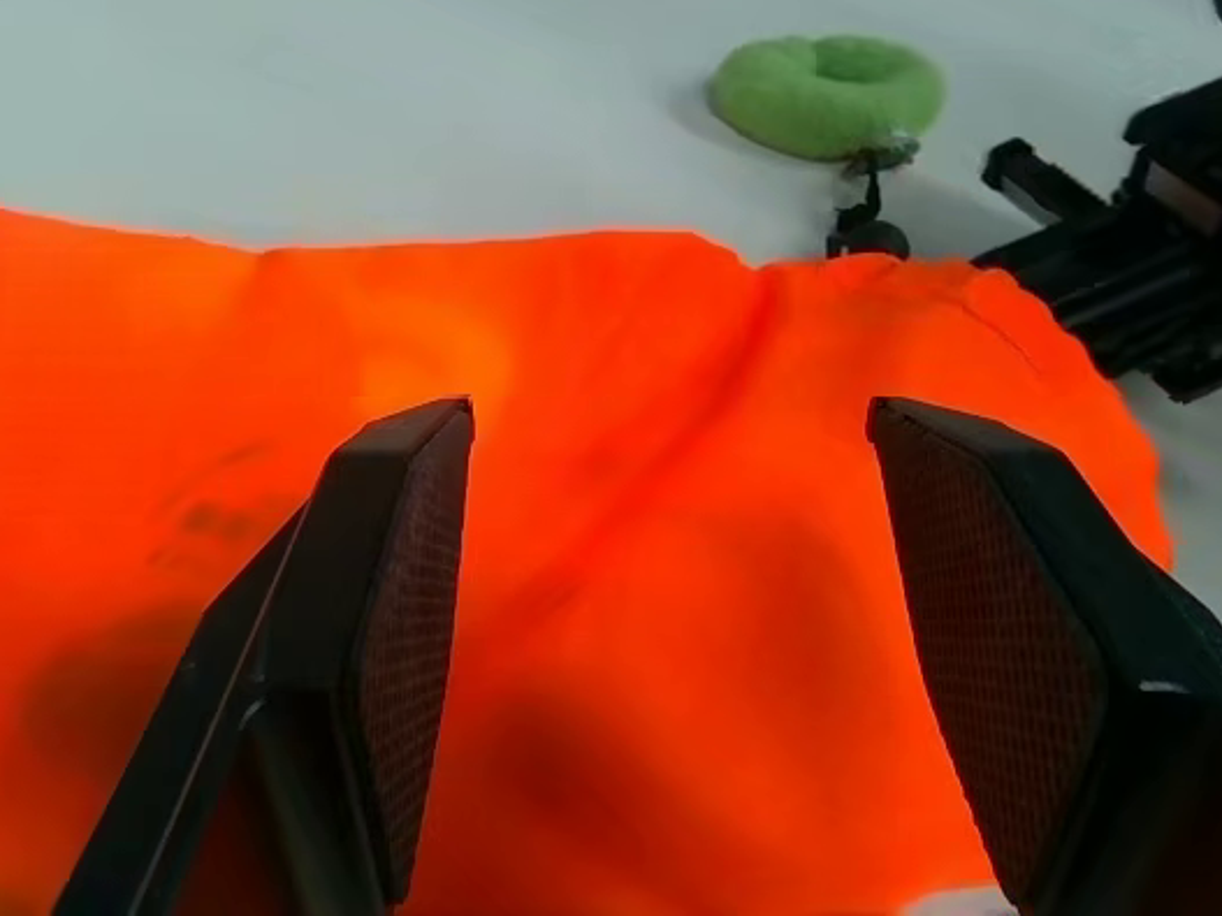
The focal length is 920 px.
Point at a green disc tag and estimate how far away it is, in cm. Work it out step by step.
Position in the image: (831, 89)
Opposite edges: (705, 93), (942, 103)
Size in the image = √((942 − 705)² + (103 − 93)²) = 237 px
Real size ≈ 7.6 cm
Depth = focal length × real size ÷ size in the image = 920 × 7.6 ÷ 237 = 29.5 cm
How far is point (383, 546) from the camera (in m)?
0.070
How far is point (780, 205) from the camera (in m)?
0.261
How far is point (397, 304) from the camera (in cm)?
15.8
